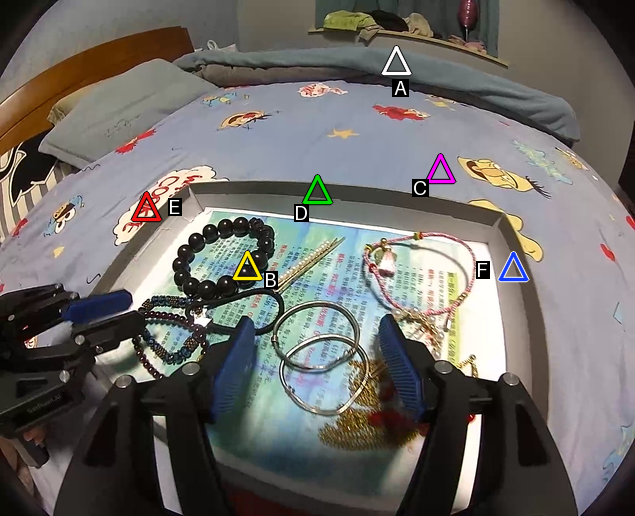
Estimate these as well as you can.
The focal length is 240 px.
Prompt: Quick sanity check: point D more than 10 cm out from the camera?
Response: yes

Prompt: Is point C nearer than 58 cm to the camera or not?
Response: yes

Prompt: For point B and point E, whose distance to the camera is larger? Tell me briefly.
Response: The more distant is point E.

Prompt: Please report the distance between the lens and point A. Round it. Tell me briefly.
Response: I'd say 63 cm.

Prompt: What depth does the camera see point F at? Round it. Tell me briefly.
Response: About 13 cm.

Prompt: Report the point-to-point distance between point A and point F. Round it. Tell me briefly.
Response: The distance is about 91 cm.

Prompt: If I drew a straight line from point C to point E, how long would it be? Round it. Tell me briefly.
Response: Looks like 38 cm.

